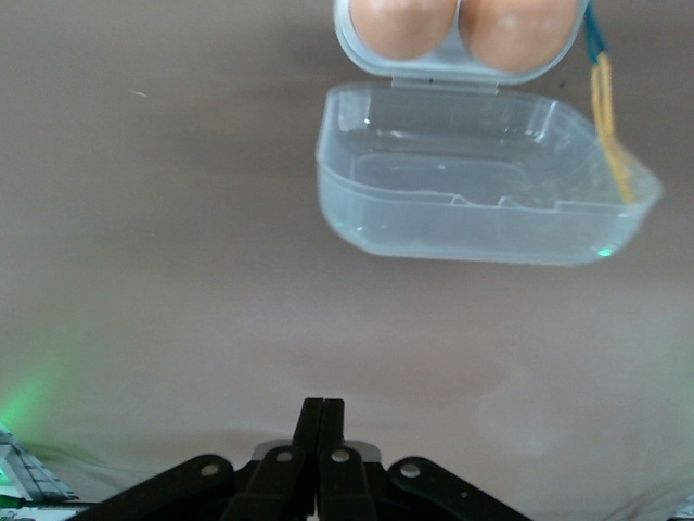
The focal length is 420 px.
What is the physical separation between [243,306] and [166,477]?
0.761ft

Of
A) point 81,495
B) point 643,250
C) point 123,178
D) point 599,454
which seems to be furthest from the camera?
point 81,495

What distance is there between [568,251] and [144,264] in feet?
0.952

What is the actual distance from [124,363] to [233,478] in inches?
12.87

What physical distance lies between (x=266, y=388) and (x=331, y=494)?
32.6cm

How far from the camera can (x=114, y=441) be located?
472 millimetres

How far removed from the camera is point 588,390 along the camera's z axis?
15.87 inches

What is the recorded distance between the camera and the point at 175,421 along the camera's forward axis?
44.3 cm

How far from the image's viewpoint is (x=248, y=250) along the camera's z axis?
0.299 m

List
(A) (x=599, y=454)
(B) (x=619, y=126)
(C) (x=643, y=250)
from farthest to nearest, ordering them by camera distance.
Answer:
(A) (x=599, y=454), (C) (x=643, y=250), (B) (x=619, y=126)

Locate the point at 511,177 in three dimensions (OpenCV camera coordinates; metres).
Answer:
(0.092, -0.050, 0.241)

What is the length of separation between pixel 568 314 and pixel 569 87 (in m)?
0.186

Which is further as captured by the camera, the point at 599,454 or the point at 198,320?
the point at 599,454

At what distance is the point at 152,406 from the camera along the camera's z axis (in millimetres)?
427

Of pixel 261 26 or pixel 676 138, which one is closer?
pixel 261 26

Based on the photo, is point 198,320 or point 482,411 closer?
point 198,320

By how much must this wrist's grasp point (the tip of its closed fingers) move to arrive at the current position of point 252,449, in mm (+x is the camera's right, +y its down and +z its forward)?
(-103, 150, 317)

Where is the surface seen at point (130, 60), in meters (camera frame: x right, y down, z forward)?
(-0.115, -0.107, 0.218)

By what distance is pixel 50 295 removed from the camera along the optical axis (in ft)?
1.076

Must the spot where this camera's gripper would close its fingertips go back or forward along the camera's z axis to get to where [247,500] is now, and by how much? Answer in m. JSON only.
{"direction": "back", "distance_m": 0.073}

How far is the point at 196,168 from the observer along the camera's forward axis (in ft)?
0.846

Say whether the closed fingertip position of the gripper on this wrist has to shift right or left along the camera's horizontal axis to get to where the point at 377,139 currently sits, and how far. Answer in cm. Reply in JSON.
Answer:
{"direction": "right", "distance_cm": 2.6}

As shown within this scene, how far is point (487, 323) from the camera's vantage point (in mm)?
345

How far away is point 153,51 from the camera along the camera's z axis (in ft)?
0.707

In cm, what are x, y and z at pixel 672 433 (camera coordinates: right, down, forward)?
(35.3, 18.4, 45.6)

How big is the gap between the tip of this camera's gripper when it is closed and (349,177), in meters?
0.143

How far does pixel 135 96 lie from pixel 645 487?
0.693m
